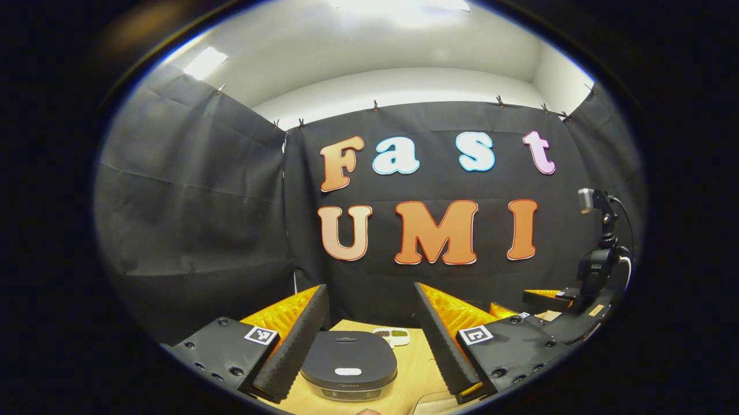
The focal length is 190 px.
Pixel column 349, row 162 is how far from the camera, in centimeters?
Answer: 100.9 cm
Which is farther out, pixel column 301, row 128 or pixel column 515, row 159?
Answer: pixel column 301, row 128
Does pixel column 405, row 89 lie beyond 52 cm of the camera? Yes or no?
Answer: yes
Pixel column 376, row 123: more than 42 cm from the lens or not? Yes or no?
Answer: yes
Out of pixel column 497, row 272 and pixel column 320, row 197, which is closer in?
Answer: pixel column 497, row 272
Find the distance between pixel column 376, row 123 and pixel column 320, row 197. Give it in centimeters.
Answer: 61.5 cm
